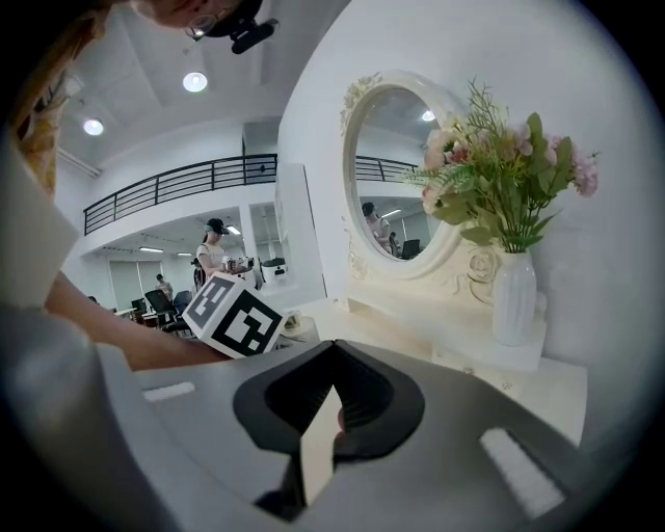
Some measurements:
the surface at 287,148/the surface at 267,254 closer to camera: The surface at 287,148
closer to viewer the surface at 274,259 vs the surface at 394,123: The surface at 394,123
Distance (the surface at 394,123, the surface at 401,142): 0.08 m
